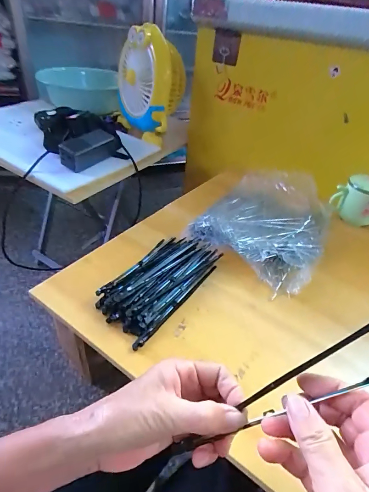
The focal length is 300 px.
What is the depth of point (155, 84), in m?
0.804
